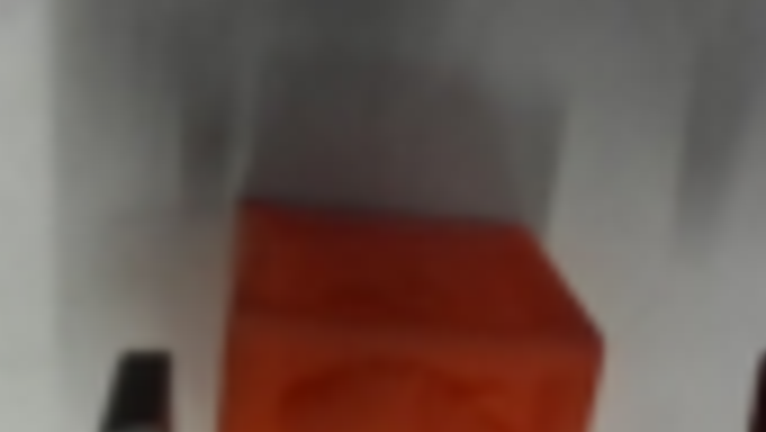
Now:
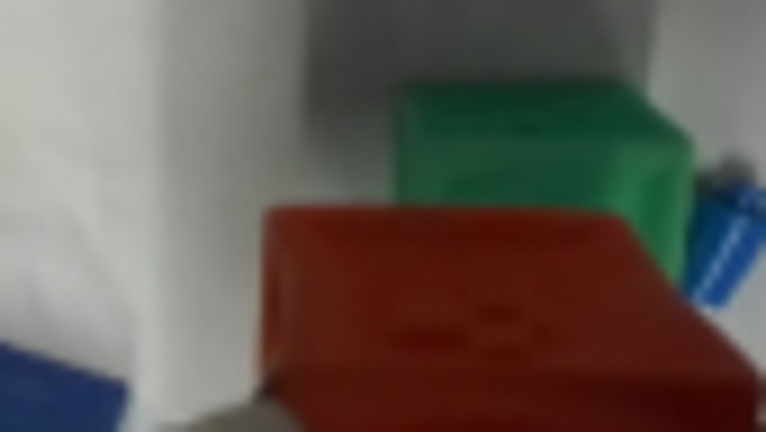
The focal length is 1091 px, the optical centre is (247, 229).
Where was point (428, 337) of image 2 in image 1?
moved
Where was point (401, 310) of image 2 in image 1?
moved
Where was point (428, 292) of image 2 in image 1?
moved
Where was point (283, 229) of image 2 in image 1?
moved
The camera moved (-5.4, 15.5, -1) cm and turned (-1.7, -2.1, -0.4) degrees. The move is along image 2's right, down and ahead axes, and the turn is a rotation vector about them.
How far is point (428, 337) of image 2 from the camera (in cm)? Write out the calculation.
Match in image 1: it moved, so can't triangulate
Estimated depth ≈ 12.9 cm
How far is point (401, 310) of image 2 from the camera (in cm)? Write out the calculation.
Match in image 1: it moved, so can't triangulate
Estimated depth ≈ 13.5 cm
